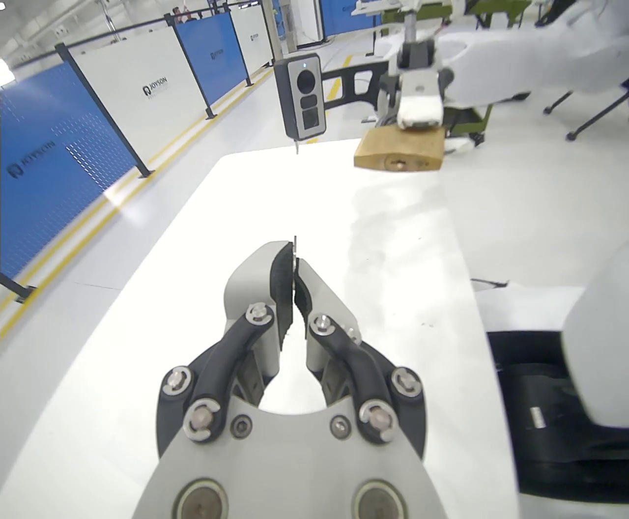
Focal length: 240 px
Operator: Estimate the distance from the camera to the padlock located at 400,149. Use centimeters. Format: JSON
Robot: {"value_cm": 12.0}
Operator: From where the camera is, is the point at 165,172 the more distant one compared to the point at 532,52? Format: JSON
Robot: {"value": true}
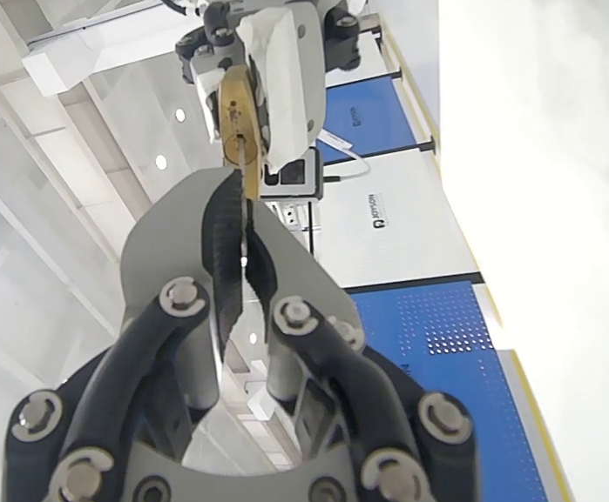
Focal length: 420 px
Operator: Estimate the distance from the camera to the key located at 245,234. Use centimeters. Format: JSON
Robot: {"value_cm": 11.8}
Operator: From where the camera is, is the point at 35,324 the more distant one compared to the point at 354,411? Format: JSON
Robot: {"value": true}
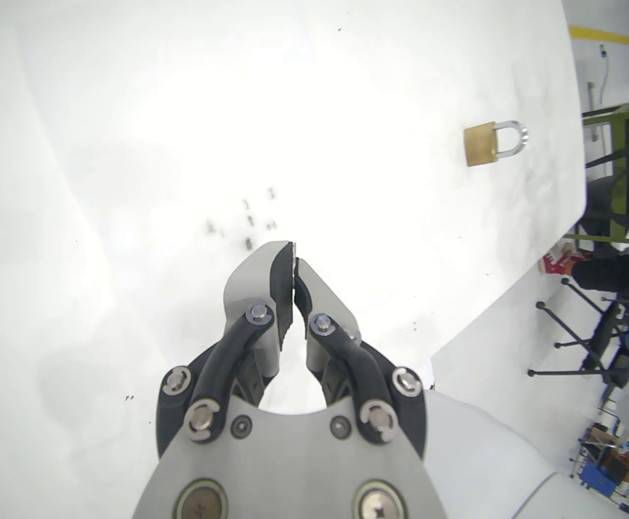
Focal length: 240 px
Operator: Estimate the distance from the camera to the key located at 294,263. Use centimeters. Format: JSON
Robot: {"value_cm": 12.7}
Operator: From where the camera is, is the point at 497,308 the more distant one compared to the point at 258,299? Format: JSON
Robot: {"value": true}
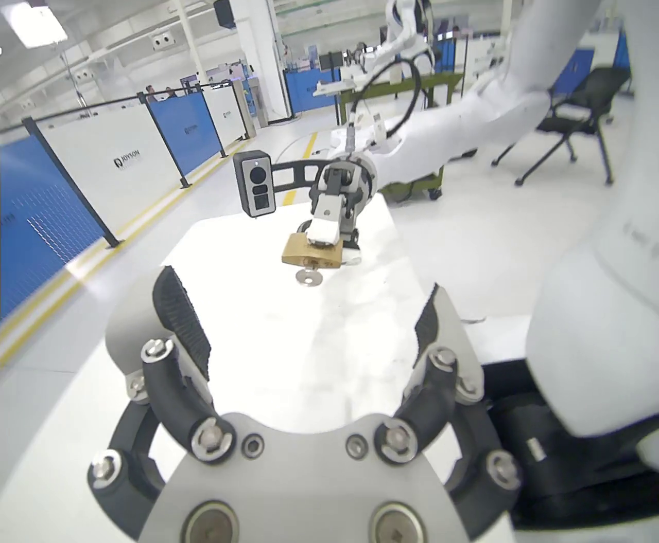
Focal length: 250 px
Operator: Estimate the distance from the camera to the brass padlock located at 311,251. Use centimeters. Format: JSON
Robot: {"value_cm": 18.7}
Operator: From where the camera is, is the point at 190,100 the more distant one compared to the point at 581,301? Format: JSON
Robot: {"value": true}
